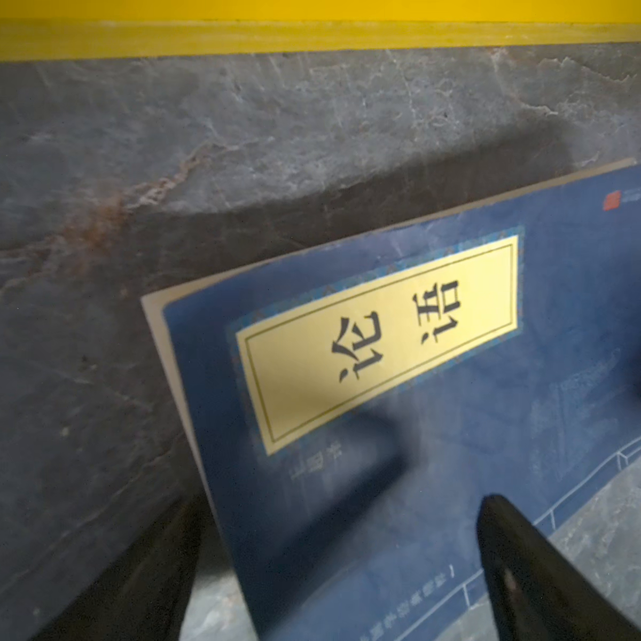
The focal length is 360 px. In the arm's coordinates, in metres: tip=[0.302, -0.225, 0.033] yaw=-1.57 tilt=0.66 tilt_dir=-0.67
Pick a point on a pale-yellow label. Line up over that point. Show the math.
Pale-yellow label: at (337, 350)
Going straight down, the gripper lands at: (303, 490)
Error right in the image ≈ -0.002 m
Error up in the image ≈ 0.042 m
Image right, in the arm's axes = (cos(yaw), sin(yaw)) = (cos(-1.57), sin(-1.57)) = (0.001, -1.000)
Image up, in the arm's axes = (-sin(yaw), cos(yaw)) = (1.000, 0.001)
Move = error right · image right + error up · image up = -0.002 · (0.001, -1.000) + 0.042 · (1.000, 0.001) = (0.042, 0.002) m
New position = tip + move = (0.302, -0.225) + (0.042, 0.002) = (0.344, -0.223) m
Length of the move = √(0.042² + 0.002²) = 0.042 m
Lined up before moving (within 0.02 m)? 0.042 ≥ 0.02, so no
